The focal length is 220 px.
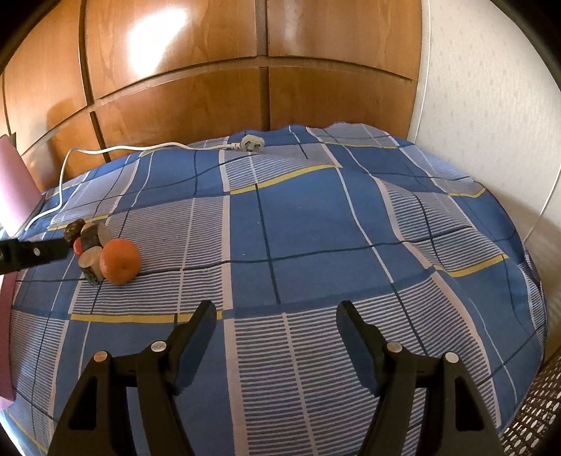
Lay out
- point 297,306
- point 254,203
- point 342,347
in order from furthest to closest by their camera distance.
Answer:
point 254,203
point 297,306
point 342,347

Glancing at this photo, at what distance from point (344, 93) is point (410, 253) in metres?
0.388

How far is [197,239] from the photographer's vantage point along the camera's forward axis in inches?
7.74

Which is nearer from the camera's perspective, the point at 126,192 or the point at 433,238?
the point at 433,238

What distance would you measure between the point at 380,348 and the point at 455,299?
11.7cm

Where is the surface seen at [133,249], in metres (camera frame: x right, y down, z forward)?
(-0.121, 0.004, 0.154)

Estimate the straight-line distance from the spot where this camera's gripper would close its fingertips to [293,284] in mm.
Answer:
34

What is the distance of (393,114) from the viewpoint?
408 mm

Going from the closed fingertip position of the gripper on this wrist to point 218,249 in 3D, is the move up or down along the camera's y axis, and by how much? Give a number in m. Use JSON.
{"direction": "up", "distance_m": 0.032}

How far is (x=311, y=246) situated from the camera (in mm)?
187

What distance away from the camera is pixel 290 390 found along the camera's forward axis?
0.346ft

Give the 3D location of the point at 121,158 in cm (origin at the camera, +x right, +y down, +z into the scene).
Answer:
(-32.4, -18.2, 34.0)

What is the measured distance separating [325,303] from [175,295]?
0.377 ft

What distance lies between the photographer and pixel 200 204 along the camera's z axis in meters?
0.232

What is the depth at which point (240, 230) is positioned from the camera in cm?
20.1

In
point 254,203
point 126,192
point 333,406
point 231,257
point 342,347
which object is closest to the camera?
point 333,406

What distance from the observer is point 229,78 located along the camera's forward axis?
0.318 m

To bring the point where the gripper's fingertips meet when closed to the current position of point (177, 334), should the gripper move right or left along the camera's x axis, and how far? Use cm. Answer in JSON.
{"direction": "left", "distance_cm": 4.1}

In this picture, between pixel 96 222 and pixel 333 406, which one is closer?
pixel 333 406

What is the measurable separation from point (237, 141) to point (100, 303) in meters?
0.342

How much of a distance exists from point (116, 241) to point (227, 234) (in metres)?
0.103

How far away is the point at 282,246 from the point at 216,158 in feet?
0.534

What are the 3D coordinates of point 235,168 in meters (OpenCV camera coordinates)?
(-0.050, -0.096, 0.254)

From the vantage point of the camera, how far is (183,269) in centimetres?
17.2

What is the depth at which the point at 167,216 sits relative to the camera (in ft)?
0.724

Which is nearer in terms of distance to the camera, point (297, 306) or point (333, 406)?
point (333, 406)

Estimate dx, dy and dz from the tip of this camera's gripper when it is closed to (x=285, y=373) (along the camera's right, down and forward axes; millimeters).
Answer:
(5, 41, -16)
